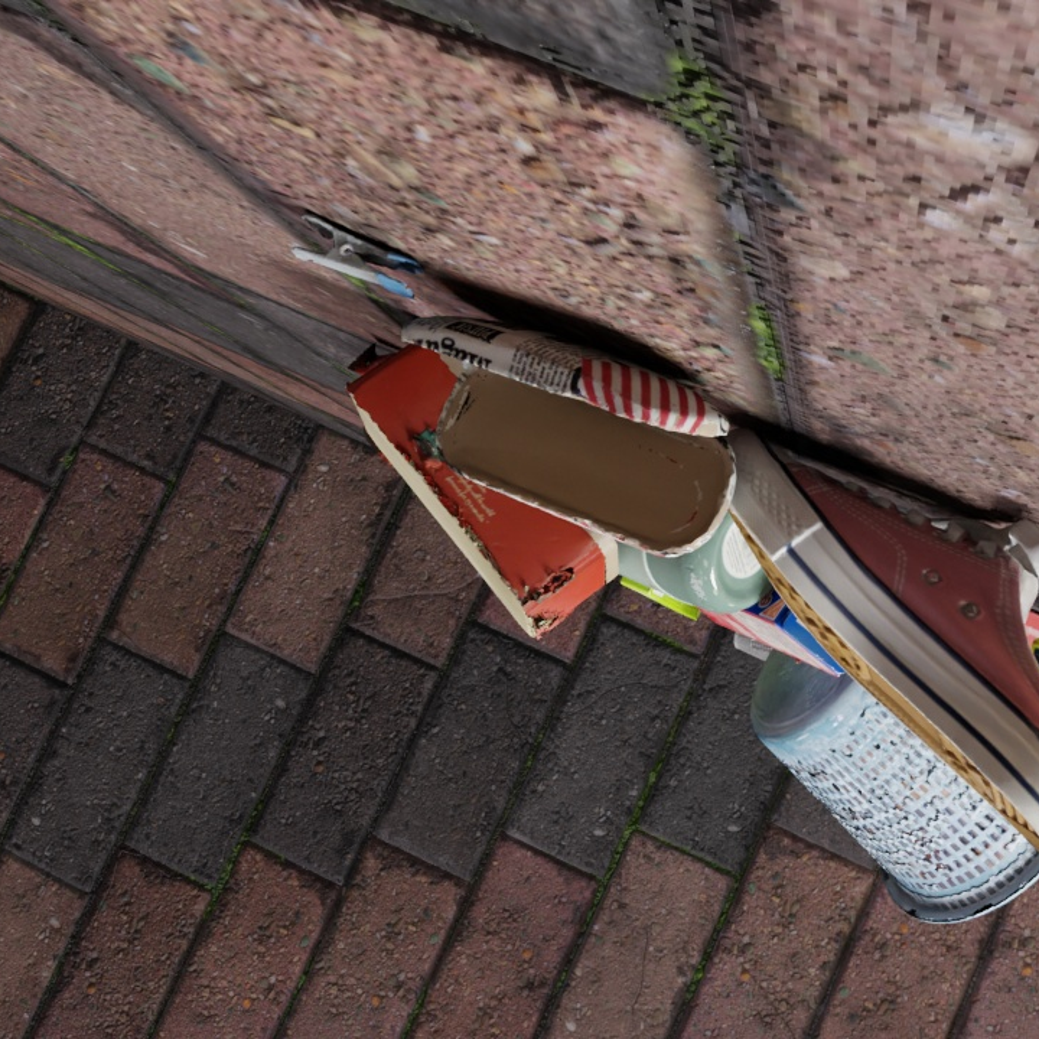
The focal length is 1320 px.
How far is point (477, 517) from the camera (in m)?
0.704
